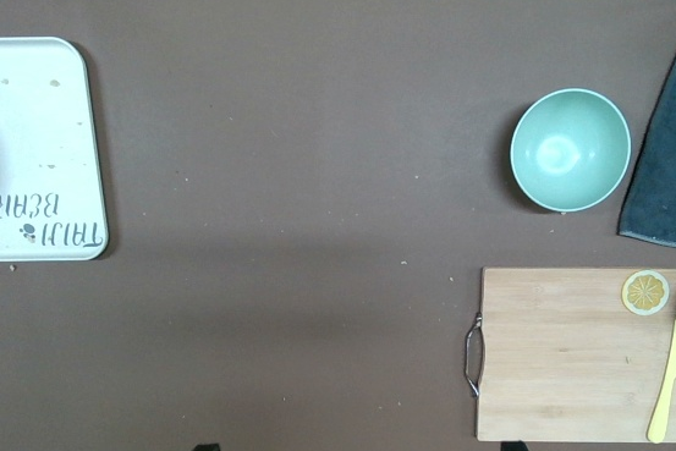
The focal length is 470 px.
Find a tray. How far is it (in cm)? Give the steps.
Pixel: (50, 142)
Edge pixels: (55, 38), (55, 260)
Size in the image = 260 − 38 = 222 px
True size ≈ 27.0 cm
Distance from the camera = focal length × true size ÷ size in the image = 470 × 27.0 ÷ 222 = 57.2 cm
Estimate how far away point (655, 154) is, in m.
0.567
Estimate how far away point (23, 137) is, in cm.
58.3
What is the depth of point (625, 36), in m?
0.549
